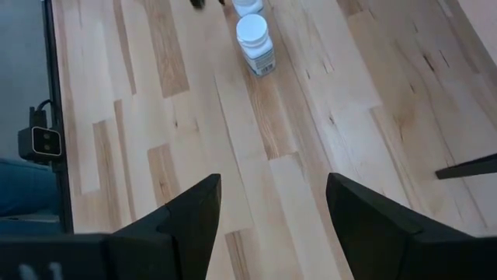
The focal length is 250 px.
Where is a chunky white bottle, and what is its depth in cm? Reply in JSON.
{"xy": [252, 32], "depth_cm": 31.8}
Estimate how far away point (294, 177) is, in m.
0.351
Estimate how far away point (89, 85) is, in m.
0.444
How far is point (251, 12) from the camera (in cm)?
35.3
